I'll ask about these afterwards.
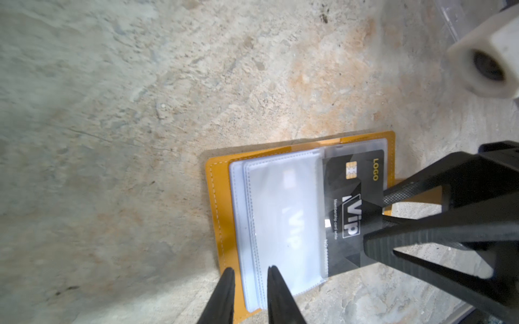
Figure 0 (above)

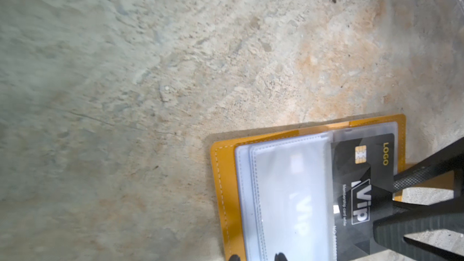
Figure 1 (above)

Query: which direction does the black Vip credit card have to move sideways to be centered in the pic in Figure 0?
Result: Left.
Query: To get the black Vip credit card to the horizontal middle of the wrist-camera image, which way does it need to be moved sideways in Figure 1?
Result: Left.
